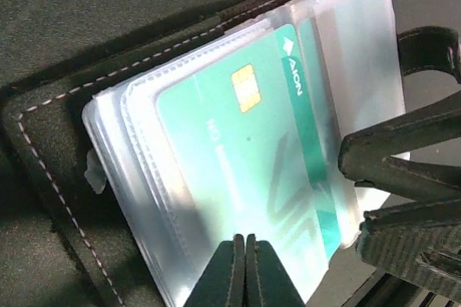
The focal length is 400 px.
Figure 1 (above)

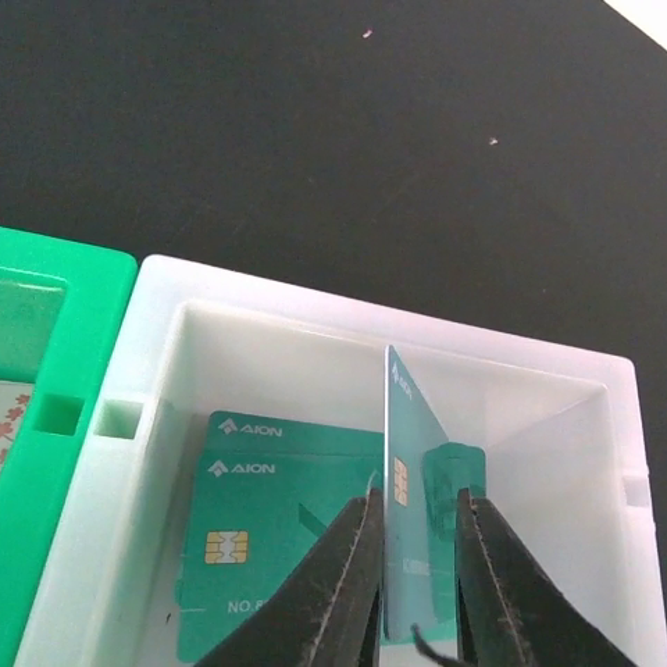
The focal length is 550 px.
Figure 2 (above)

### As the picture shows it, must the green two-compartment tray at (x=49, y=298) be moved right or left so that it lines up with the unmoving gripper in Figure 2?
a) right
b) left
a

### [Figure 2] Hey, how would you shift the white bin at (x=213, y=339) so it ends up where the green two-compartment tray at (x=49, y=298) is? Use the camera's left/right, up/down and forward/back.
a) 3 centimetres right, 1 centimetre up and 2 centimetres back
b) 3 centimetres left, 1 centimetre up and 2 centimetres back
b

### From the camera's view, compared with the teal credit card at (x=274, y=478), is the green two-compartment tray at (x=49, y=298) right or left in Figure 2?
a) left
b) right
a

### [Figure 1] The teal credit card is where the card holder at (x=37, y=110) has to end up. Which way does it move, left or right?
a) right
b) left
a

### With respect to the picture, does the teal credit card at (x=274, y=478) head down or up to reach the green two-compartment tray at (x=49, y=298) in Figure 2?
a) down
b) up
b

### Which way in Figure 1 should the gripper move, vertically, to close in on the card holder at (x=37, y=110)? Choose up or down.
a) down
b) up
b

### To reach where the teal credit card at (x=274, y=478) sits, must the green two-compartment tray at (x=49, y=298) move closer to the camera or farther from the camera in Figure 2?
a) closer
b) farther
b

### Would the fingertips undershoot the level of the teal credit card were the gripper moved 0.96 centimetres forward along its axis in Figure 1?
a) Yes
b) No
a

